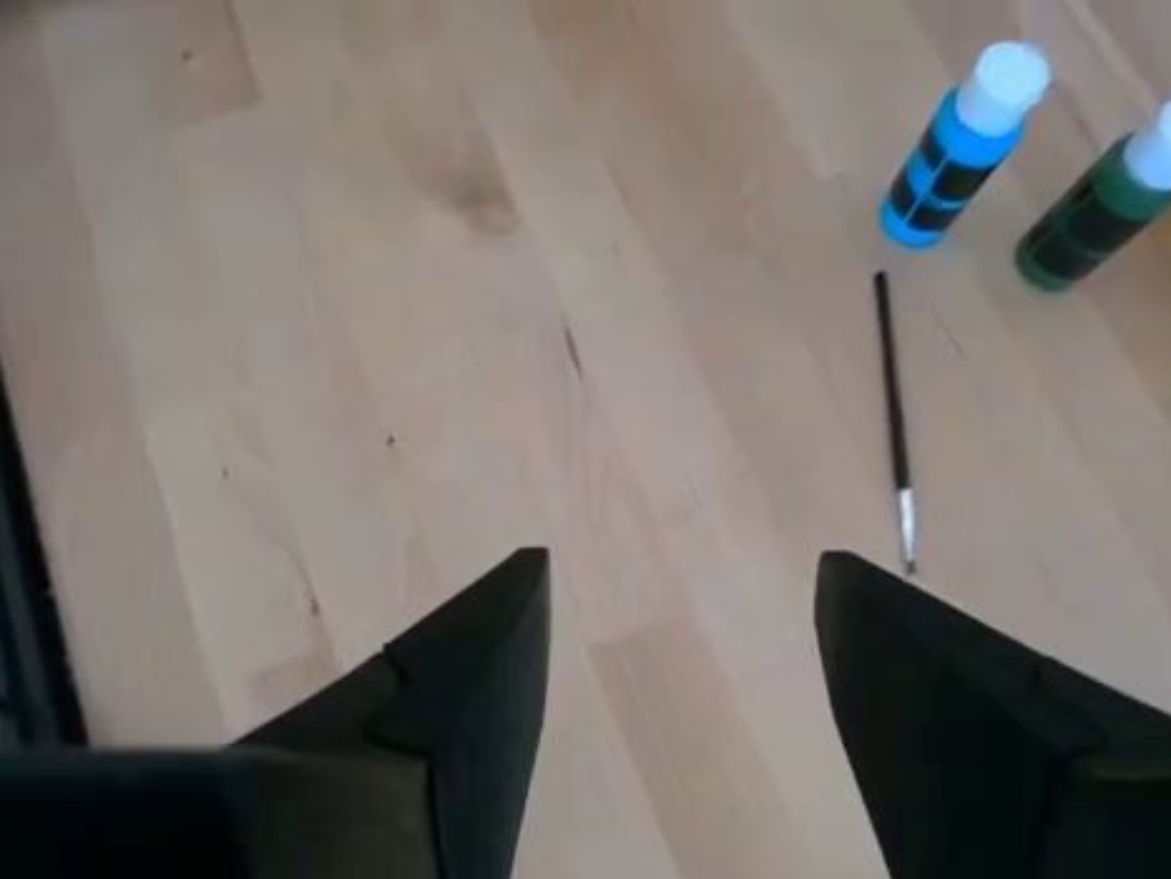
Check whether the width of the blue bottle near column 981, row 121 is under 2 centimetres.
no
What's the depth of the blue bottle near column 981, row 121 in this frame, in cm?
It's 31.0 centimetres away.
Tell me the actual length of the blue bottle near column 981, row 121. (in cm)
Around 9.9 centimetres, longest side.
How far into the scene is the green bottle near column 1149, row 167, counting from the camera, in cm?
Looks like 30.6 centimetres.
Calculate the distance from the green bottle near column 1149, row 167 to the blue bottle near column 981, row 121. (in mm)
~65 millimetres
